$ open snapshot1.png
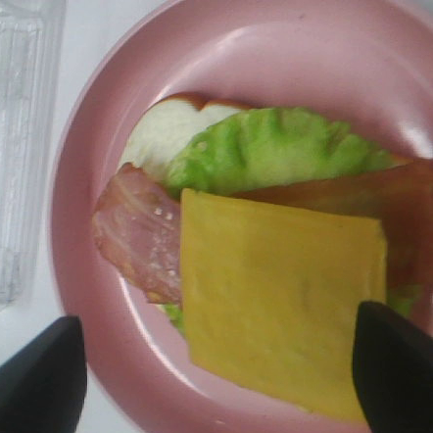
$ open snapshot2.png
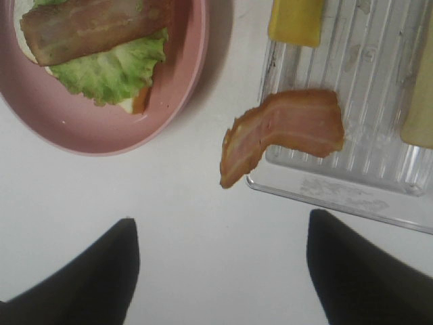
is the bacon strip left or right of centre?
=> right
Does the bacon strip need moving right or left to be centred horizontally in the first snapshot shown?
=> right
